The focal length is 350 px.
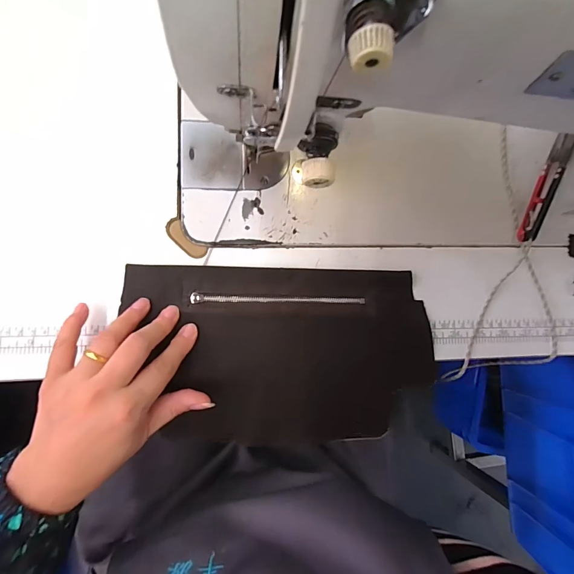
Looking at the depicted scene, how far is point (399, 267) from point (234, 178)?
179 mm

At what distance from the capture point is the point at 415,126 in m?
0.35

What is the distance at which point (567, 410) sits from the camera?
0.47 metres

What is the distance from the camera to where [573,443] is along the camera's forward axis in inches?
18.30

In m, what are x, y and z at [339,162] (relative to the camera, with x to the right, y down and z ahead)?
(0.052, -0.122, 0.339)

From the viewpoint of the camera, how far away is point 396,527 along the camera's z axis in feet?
0.92

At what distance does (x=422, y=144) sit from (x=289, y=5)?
0.856 feet

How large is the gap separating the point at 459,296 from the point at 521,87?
217 mm

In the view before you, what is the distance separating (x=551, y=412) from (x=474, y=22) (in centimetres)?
55.5

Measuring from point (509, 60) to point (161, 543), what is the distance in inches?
14.88

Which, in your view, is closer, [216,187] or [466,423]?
[216,187]

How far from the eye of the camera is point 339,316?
324 millimetres

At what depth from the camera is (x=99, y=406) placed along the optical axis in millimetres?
239

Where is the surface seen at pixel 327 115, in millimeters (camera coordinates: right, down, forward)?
(23, -98, 197)

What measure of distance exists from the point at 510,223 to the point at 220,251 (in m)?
0.29

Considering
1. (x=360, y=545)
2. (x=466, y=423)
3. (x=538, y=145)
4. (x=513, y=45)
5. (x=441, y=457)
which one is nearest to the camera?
(x=513, y=45)

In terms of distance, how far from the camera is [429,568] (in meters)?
0.23

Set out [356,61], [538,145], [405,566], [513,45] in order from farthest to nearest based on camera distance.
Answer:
[538,145]
[405,566]
[513,45]
[356,61]

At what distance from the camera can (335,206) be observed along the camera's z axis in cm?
33.7

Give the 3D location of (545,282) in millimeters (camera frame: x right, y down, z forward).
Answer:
(258, -5, 346)

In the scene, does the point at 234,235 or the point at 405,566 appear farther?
the point at 234,235

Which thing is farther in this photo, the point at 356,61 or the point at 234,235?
the point at 234,235

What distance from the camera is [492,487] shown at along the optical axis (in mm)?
864
